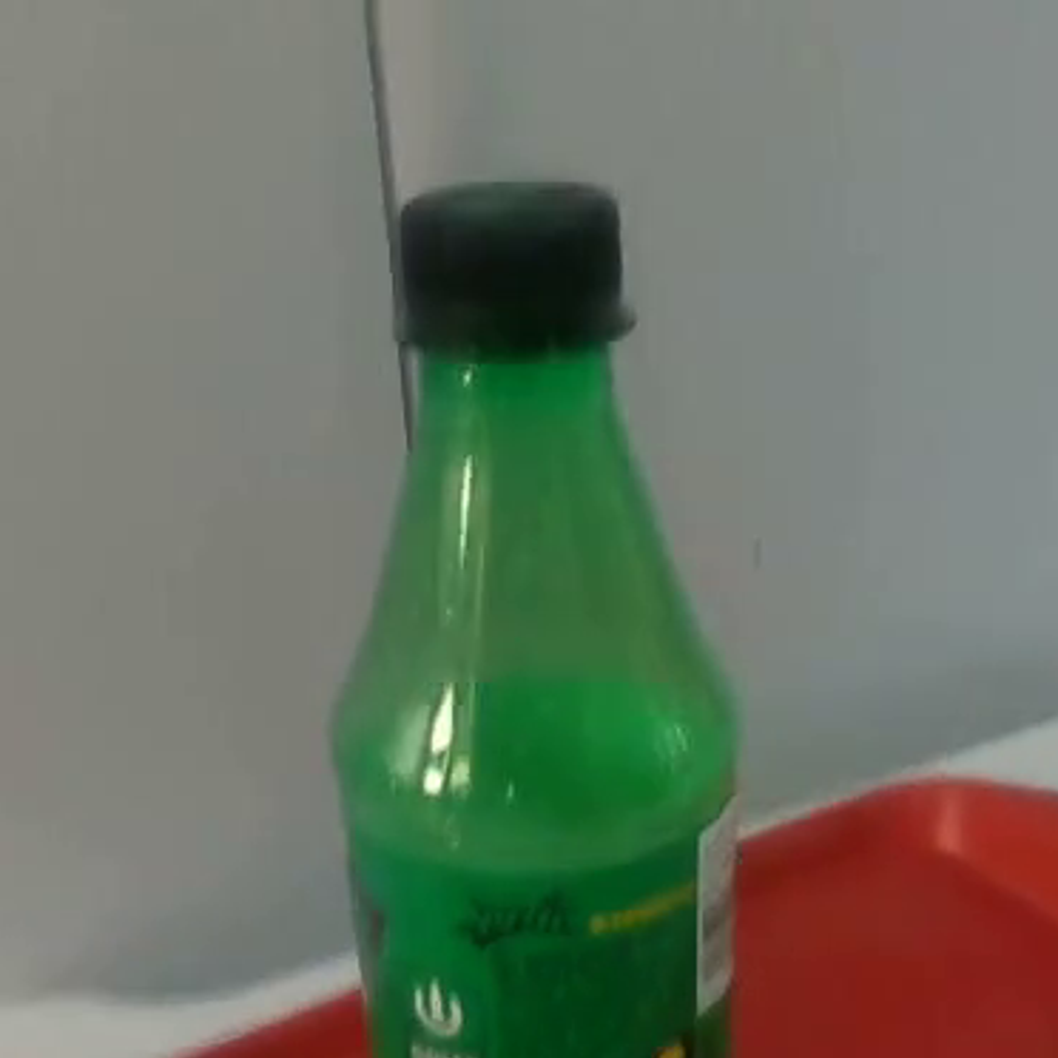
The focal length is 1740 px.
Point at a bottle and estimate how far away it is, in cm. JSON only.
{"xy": [533, 718], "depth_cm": 23.9}
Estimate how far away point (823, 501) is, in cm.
52.7
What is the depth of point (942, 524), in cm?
55.5
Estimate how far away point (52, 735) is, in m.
0.444
